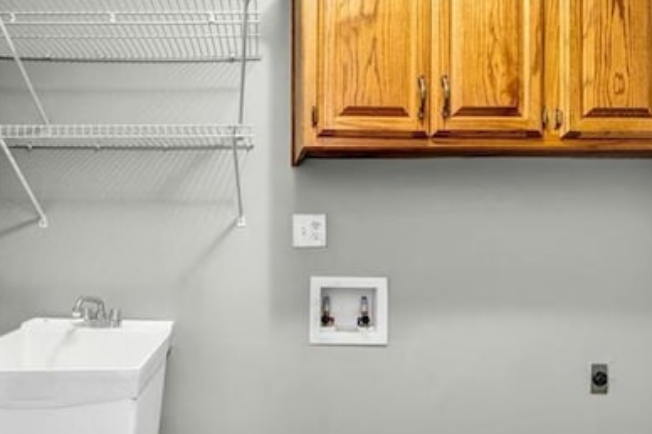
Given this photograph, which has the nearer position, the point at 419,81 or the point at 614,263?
the point at 419,81

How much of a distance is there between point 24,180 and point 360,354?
4.31 ft

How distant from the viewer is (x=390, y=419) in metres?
2.22

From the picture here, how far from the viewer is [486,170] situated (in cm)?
230

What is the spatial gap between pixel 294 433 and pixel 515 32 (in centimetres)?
152

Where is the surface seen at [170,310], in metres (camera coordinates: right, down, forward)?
(-0.56, 0.34, 2.16)

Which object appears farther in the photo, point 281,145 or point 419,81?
point 281,145

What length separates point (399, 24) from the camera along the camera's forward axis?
1.90 metres

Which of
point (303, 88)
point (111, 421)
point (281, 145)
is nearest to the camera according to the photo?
point (111, 421)

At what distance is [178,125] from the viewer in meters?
2.08

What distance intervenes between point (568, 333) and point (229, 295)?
4.08ft

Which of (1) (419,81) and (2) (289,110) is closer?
(1) (419,81)

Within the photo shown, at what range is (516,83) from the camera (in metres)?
1.92

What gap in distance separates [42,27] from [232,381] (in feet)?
4.60

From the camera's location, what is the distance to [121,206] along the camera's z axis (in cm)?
217

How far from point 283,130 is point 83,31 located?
77 cm

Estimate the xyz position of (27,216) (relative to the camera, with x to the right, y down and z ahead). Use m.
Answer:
(-1.07, 0.00, 2.13)

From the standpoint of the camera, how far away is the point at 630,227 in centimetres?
235

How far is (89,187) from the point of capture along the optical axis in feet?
7.09

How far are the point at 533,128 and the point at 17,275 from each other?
180 cm

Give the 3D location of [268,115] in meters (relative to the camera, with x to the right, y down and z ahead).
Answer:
(-0.21, -0.37, 2.23)

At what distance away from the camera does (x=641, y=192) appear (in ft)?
7.73

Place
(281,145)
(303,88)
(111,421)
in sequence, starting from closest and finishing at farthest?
(111,421) < (303,88) < (281,145)
